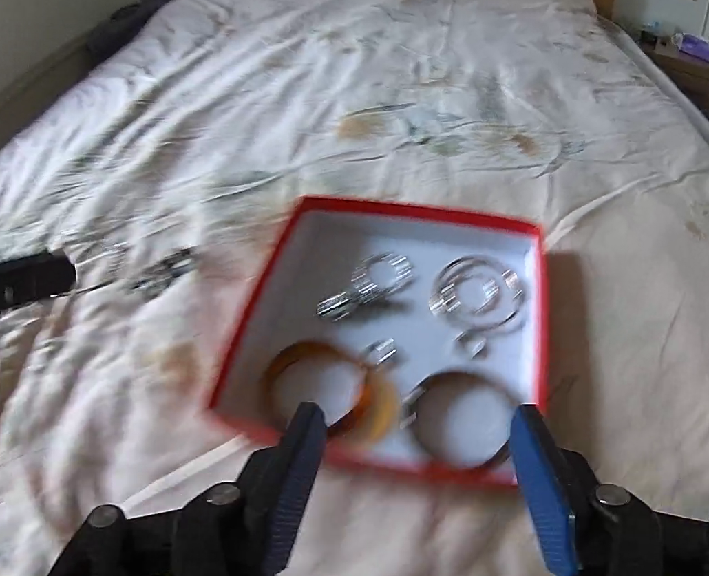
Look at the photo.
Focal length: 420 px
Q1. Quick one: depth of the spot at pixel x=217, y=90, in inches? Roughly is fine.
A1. 26 inches

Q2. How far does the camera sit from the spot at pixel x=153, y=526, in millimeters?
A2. 72 millimeters

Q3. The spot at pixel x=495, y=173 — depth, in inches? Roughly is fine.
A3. 16 inches

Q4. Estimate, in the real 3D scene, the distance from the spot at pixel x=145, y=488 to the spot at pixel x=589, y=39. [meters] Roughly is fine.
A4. 1.18 meters

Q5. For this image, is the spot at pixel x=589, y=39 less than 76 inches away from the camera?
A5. yes

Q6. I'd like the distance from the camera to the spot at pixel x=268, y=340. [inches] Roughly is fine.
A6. 12 inches

